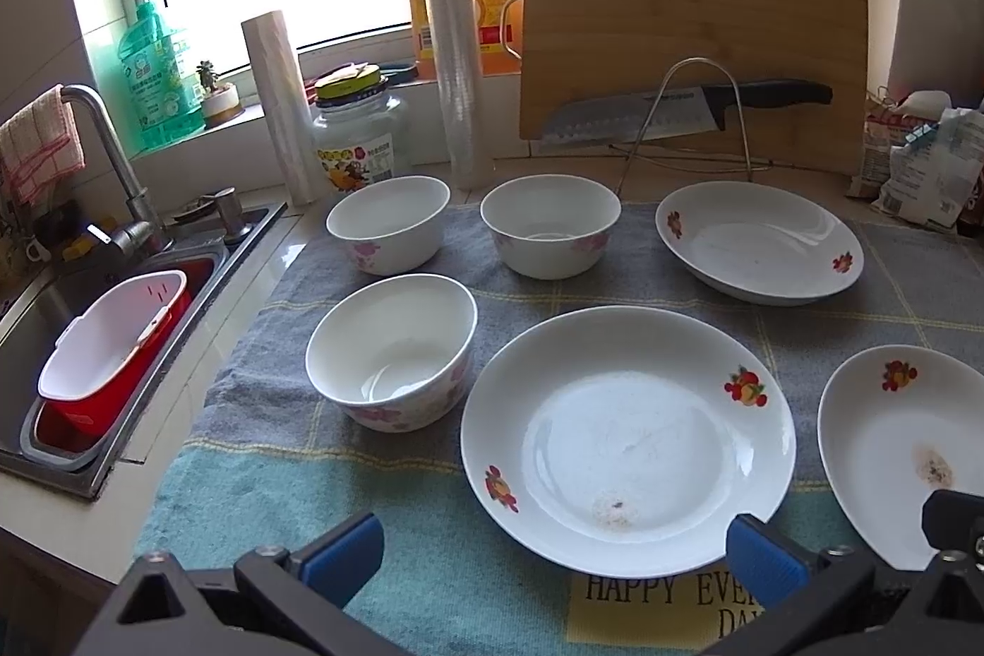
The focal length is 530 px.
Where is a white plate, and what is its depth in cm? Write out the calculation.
Location: (606, 446)
Opposite edges: (461, 442), (795, 442)
Size in the image = 795 - 461 = 334 px
Actual size: about 17.8 cm
Depth = focal length * actual size / size in the image = 530 * 17.8 / 334 = 28.2 cm
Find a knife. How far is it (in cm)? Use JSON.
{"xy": [595, 121], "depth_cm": 46.5}
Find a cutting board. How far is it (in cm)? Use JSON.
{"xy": [622, 0], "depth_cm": 40.6}
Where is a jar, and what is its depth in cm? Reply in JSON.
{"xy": [359, 121], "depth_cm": 46.2}
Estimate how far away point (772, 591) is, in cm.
10.9
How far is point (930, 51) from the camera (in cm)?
40.3
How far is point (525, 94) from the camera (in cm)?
46.7
